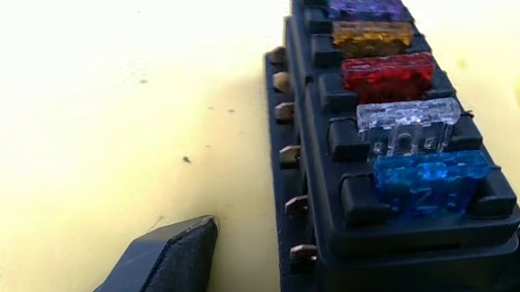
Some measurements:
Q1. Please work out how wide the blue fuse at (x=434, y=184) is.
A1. About 1.1 centimetres, judging by the image.

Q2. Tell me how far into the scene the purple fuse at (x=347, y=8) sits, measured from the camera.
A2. I'd estimate 10.8 centimetres.

